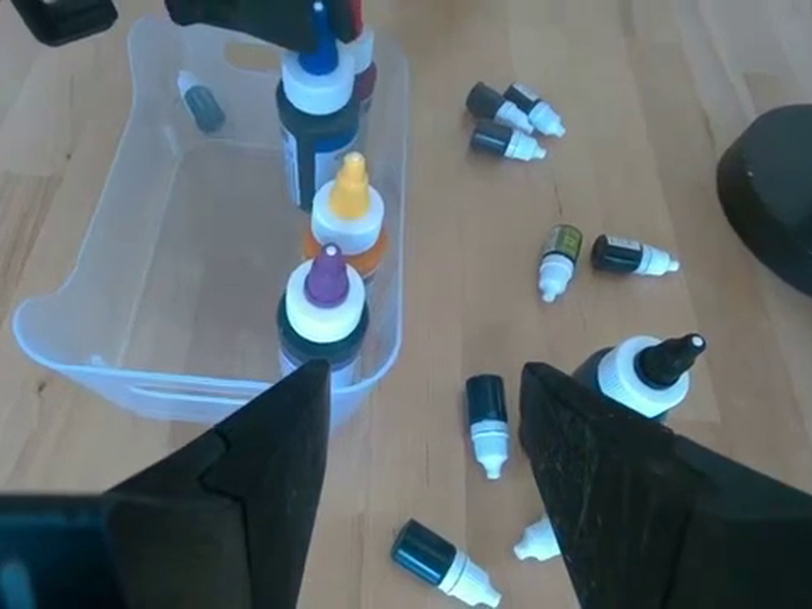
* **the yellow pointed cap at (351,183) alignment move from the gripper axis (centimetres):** left: 2 / up: 3
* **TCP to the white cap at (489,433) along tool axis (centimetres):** 12
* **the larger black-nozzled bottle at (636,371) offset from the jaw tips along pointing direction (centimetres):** 8
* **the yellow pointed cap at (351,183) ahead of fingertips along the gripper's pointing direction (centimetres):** 10
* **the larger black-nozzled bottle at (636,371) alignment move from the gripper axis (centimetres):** right: 8 / down: 3
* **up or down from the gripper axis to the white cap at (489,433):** down
